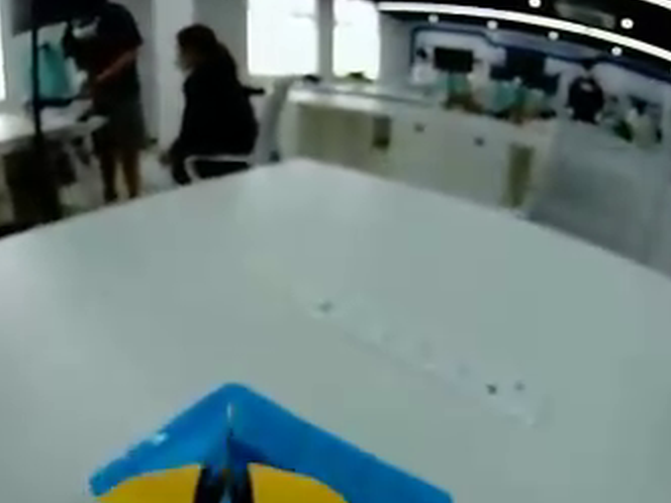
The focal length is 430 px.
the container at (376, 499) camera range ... 23.4 cm
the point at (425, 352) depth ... 42.5 cm
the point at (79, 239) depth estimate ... 57.2 cm
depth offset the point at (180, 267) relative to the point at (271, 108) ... -129.6 cm
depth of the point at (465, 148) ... 244.6 cm
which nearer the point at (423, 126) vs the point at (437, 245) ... the point at (437, 245)
